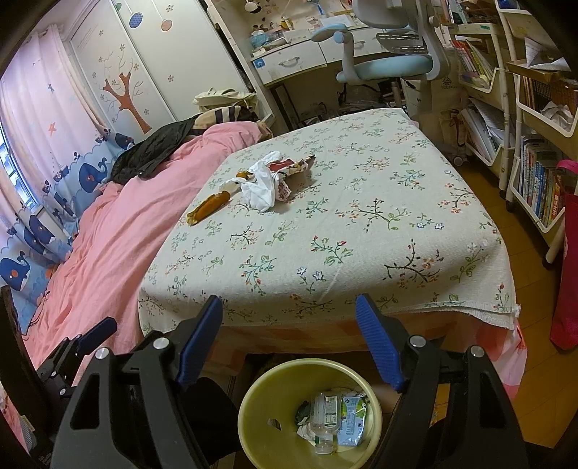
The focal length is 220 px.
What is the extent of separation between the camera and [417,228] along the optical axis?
0.593 ft

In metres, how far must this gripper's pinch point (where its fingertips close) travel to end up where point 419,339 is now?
0.077

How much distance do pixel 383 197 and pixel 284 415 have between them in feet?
1.474

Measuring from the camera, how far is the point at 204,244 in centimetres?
31.9

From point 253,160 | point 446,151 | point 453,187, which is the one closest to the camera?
point 453,187

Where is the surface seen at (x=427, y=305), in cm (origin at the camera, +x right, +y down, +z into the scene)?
(14.1, 6.4, 18.8)

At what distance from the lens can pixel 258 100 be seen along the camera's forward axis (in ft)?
3.593

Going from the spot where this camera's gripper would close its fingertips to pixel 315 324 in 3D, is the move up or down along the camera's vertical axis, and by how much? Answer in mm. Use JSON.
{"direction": "down", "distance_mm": 68}

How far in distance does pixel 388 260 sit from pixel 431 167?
160 mm

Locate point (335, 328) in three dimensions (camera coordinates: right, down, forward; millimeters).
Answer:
(62, 113, 274)

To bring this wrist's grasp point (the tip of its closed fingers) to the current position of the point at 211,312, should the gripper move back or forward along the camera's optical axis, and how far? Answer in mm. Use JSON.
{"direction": "back", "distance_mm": 31}

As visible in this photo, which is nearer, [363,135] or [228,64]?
[363,135]

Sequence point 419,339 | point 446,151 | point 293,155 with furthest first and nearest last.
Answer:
point 446,151, point 293,155, point 419,339

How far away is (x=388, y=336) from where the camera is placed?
76mm

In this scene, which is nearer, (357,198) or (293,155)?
(357,198)

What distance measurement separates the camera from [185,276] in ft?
0.904

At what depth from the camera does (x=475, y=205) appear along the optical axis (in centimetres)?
16.0

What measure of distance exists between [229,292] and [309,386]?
0.305m

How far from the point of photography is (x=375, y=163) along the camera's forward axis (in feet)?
0.962

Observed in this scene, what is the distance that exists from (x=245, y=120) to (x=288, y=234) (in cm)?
94.7

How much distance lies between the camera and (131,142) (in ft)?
4.180

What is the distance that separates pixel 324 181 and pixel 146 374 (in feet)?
1.006

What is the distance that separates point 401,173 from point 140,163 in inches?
47.07

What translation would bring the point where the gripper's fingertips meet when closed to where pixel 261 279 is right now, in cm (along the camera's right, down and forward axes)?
(-2.9, 0.1, 9.2)

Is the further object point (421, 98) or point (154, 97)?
point (154, 97)

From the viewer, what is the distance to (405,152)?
282 millimetres

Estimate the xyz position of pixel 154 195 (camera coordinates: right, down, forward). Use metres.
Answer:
(-0.339, -0.120, 0.480)
